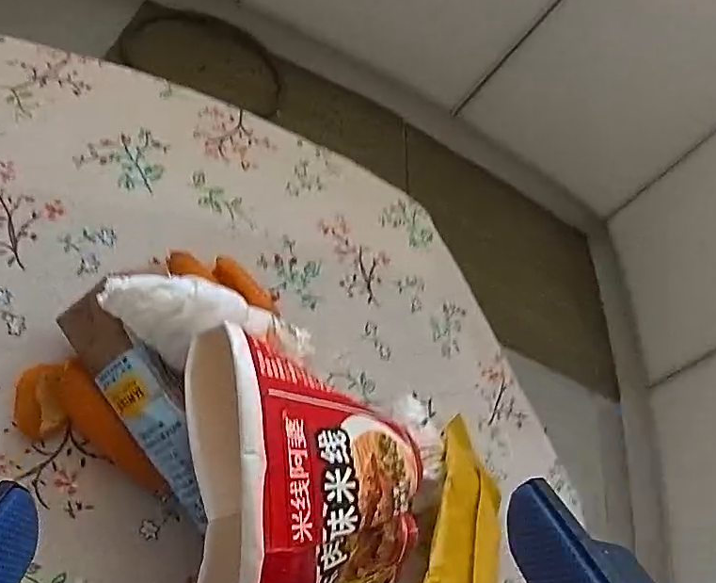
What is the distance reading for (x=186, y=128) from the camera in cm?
32.8

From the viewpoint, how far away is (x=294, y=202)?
35.0 cm

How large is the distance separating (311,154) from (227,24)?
60.7 centimetres

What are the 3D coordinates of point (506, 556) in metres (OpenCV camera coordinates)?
(0.093, 0.154, 0.313)

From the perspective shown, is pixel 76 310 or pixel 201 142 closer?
pixel 76 310

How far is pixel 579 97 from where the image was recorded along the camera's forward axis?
901mm

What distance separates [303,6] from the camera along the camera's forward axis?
0.811m

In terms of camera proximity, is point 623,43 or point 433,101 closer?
point 623,43

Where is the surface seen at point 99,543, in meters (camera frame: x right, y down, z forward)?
(-0.102, 0.102, 0.201)

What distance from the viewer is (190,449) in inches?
7.72

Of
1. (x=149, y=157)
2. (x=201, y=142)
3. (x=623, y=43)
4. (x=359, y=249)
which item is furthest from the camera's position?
(x=623, y=43)

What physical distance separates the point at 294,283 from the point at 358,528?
0.531ft

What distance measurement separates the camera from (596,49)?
0.822 m

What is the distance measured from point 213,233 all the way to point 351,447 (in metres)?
0.155

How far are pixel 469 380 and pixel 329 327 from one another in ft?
0.370

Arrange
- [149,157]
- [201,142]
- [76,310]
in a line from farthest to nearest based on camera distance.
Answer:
[201,142] > [149,157] > [76,310]

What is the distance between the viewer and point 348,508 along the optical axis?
18.2 centimetres

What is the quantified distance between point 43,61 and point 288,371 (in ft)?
0.833

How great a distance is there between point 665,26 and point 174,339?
3.015 feet

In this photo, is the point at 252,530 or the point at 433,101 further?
the point at 433,101

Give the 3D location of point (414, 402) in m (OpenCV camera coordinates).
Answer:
(0.033, 0.064, 0.332)

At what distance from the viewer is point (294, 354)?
0.226m

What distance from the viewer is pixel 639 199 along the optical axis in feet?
3.424
